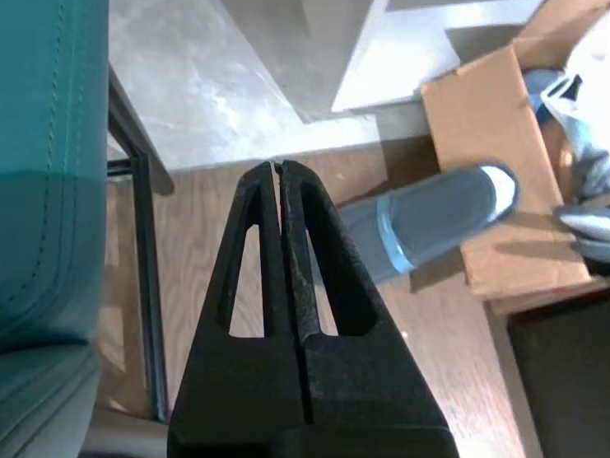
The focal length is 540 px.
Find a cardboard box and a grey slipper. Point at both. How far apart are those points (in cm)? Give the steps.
Cardboard box: pixel (490, 115), depth ≈ 63.3 cm
Grey slipper: pixel (426, 214), depth ≈ 63.5 cm
Offset in the image plane ≈ 14.0 cm
Depth offset = 63.5 - 63.3 = 0.2 cm
Straight-line distance = √(offset in the image plane² + depth offset²) = √(14.0² + 0.2²) = 14.0 cm
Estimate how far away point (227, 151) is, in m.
0.833
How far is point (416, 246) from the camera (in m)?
0.643
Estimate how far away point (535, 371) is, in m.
0.678
